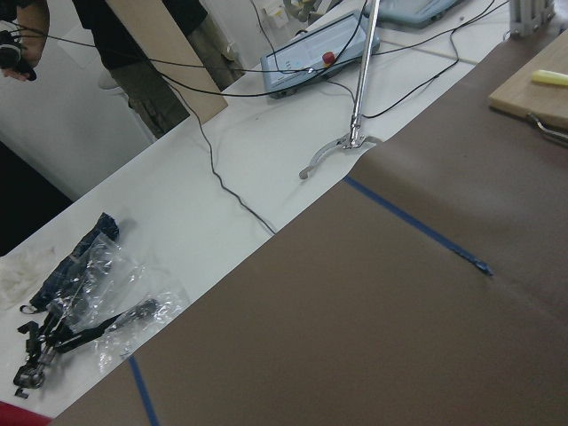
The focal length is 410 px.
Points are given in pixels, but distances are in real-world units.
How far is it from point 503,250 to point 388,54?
26.15 inches

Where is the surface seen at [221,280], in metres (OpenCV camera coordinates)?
(-0.089, 0.093, 0.583)

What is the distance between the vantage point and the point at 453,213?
1.632 feet

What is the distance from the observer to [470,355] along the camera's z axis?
0.393 meters

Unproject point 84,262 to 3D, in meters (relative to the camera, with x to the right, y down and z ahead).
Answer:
(-0.389, 0.091, 0.804)

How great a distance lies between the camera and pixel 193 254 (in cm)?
80.4

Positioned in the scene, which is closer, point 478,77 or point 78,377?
point 478,77

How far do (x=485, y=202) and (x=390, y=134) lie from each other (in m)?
0.338

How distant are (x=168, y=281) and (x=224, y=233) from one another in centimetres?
13.8

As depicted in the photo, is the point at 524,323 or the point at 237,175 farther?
the point at 237,175

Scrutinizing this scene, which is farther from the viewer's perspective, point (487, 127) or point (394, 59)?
point (394, 59)

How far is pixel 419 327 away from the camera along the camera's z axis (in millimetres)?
430

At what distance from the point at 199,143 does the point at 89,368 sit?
57.9cm

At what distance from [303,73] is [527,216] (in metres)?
0.684

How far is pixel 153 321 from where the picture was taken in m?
0.718

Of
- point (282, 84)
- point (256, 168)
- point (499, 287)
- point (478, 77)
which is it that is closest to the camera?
point (499, 287)

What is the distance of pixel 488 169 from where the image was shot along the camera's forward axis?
0.517 metres

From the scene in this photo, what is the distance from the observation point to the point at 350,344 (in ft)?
1.470

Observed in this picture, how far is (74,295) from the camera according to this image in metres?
0.765

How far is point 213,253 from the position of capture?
0.783m

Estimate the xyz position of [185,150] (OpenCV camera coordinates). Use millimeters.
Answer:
(-253, -167, 1062)

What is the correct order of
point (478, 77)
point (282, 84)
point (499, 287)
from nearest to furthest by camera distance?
point (499, 287), point (478, 77), point (282, 84)

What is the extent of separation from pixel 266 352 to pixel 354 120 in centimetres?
50.8
